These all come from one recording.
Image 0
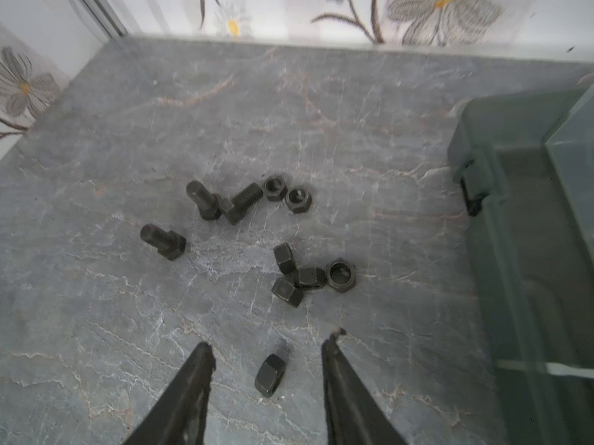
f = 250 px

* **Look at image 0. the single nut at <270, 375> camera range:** 16.1 centimetres
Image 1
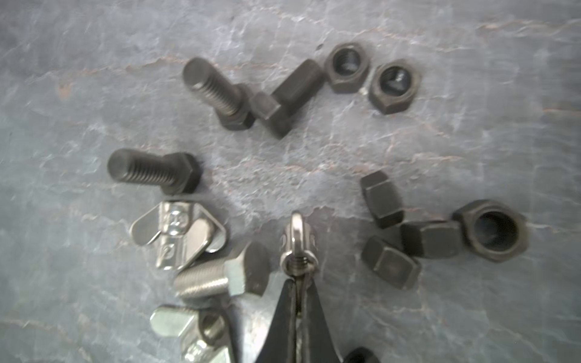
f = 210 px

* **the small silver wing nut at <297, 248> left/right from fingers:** 0.1 centimetres right
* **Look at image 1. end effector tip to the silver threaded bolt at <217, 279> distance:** 4.0 centimetres
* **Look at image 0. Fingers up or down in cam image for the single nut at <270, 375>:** down
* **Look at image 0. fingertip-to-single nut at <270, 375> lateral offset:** 0.6 centimetres right
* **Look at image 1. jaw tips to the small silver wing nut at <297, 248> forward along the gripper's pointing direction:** 0.5 centimetres
